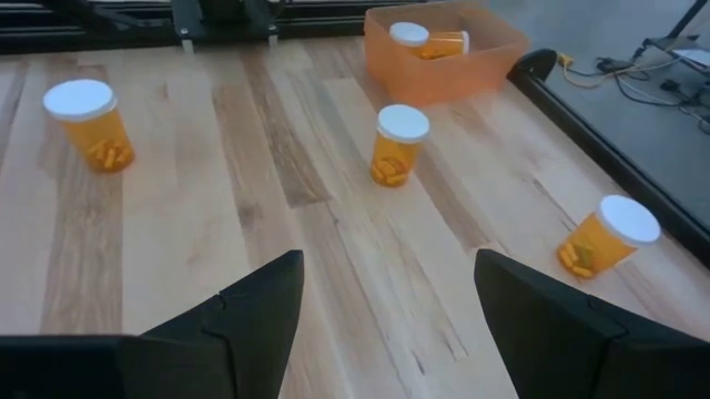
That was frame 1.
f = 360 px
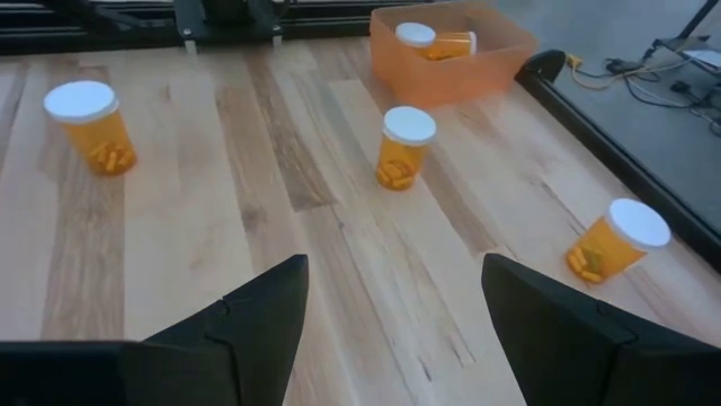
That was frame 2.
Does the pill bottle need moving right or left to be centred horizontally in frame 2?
right

